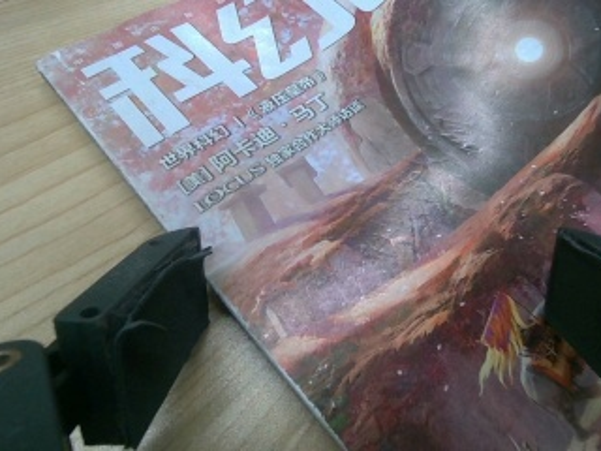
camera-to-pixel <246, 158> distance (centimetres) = 12
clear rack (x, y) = can't see any clear rack
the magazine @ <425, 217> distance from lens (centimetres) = 11
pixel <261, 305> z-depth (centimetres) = 10
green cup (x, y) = not in this picture
